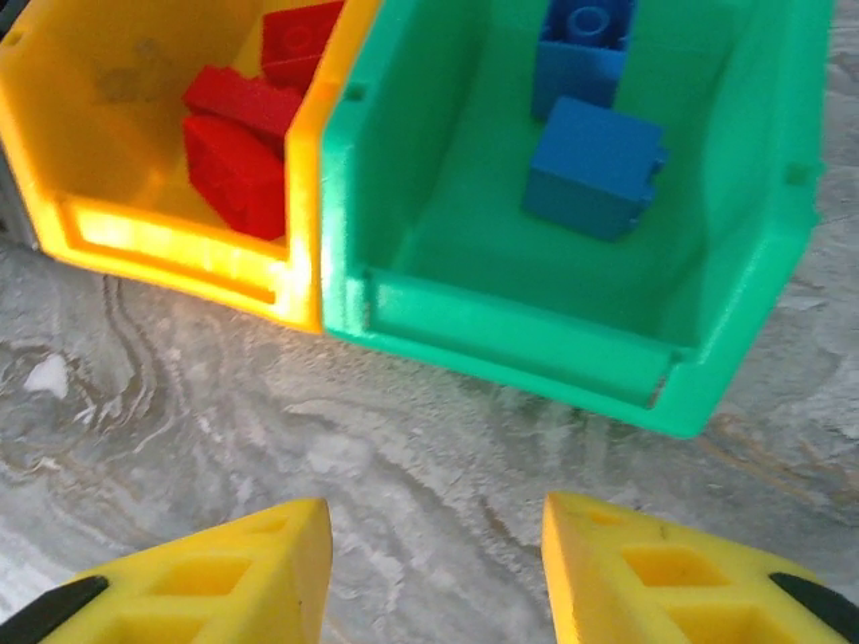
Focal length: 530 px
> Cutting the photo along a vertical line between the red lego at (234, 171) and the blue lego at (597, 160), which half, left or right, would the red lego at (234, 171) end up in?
left
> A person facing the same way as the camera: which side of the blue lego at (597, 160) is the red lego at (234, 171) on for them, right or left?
left
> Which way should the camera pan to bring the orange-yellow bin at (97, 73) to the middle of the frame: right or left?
left
